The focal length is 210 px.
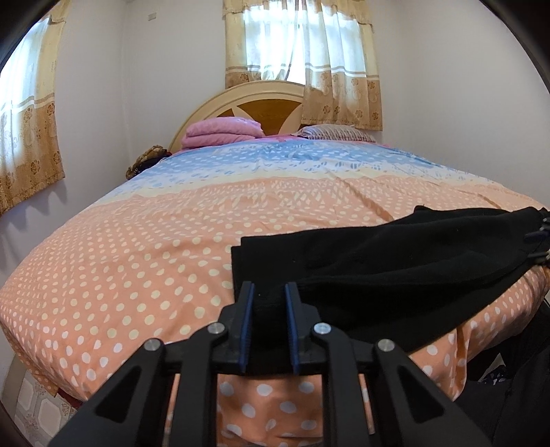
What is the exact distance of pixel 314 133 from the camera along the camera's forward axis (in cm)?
146.5

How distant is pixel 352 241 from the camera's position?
17.4 cm

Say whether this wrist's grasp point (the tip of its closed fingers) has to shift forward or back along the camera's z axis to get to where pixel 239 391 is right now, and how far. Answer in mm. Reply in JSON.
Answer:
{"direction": "back", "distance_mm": 31}

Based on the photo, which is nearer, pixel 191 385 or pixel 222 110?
pixel 191 385

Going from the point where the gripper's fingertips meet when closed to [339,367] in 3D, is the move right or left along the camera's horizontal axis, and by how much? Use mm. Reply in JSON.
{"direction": "right", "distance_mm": 22}

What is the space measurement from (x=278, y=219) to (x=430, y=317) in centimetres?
22.3

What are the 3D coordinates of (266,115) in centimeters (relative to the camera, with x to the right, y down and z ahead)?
(-1.9, -106.4, 165.5)

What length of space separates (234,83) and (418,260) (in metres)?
1.985

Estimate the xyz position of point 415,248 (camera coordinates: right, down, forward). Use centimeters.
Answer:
(13.4, 1.1, 15.9)

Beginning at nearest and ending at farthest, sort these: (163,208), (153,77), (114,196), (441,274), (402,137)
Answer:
(441,274) → (163,208) → (114,196) → (153,77) → (402,137)

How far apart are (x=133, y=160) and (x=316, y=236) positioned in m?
2.245

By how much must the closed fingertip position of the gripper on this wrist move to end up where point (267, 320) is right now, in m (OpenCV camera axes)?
(0.000, 0.012, -0.020)

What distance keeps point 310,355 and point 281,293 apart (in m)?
0.065

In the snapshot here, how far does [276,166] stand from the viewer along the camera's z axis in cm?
56.7

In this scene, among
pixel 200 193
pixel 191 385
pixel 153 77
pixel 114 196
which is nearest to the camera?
pixel 191 385

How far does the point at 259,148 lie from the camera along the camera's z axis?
1.014 m

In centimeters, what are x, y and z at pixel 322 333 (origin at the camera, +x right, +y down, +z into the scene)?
(2.0, 3.5, 6.9)

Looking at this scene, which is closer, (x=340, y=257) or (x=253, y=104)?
(x=340, y=257)

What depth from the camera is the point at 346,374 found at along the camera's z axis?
0.165ft

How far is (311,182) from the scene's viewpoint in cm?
43.9

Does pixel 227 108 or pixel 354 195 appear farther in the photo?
pixel 227 108

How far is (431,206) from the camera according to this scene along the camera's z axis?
0.947ft

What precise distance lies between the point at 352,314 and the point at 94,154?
1937 mm

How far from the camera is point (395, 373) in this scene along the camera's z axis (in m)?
0.047

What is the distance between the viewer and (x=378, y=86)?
1.524 meters

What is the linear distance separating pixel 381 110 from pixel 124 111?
8.599 feet

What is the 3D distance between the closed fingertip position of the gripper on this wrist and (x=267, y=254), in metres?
0.039
